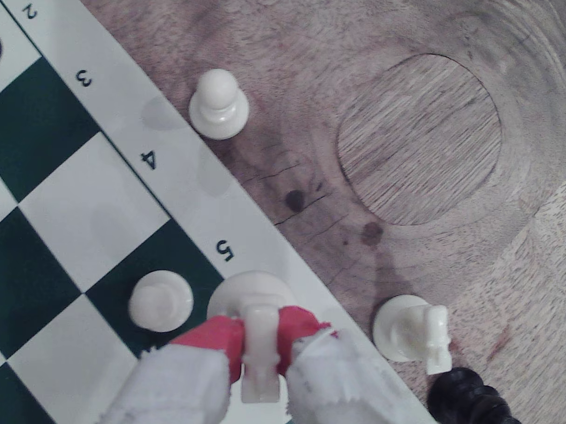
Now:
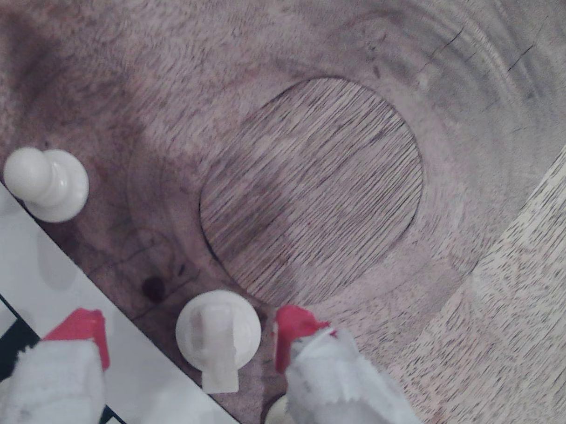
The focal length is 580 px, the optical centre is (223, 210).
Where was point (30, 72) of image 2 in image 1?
[199, 19]
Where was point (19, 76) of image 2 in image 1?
[189, 20]
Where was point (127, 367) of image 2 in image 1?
[268, 266]
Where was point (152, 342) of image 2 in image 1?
[289, 244]
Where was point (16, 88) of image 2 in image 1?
[187, 30]
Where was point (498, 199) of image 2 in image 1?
[554, 162]
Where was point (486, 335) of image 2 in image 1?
[544, 268]
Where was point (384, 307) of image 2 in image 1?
[471, 235]
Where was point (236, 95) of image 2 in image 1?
[368, 58]
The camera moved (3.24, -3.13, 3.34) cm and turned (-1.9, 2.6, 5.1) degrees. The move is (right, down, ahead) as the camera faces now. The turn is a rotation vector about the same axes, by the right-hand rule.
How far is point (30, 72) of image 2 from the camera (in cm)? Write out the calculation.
Match in image 1: (199, 19)
Lens distortion: too large to triangulate
Depth by eye ≈ 15.2 cm
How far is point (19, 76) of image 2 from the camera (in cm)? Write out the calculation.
Match in image 1: (189, 20)
Lens distortion: too large to triangulate
Depth by eye ≈ 15.2 cm
